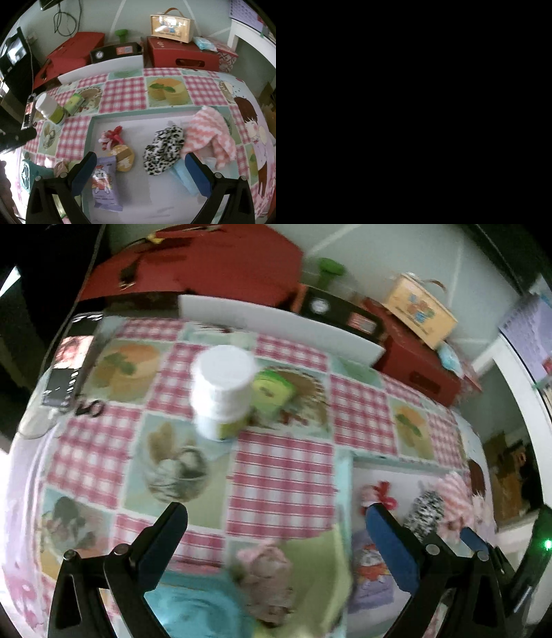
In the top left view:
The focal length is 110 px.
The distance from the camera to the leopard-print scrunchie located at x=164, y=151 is 6.1 inches.
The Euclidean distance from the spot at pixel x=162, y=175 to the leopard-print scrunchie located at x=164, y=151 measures 2.0 inches.
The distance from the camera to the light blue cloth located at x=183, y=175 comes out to 5.9 inches.
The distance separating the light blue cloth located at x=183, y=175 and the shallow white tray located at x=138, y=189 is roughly 3.2 inches.
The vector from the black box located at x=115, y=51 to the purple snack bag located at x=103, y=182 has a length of 15.5 inches.
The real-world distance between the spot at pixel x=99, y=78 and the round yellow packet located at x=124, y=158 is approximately 11.3 inches.
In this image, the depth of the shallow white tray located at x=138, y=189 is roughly 6.3 inches.
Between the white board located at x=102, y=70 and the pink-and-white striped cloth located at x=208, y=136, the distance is 16.0 inches.
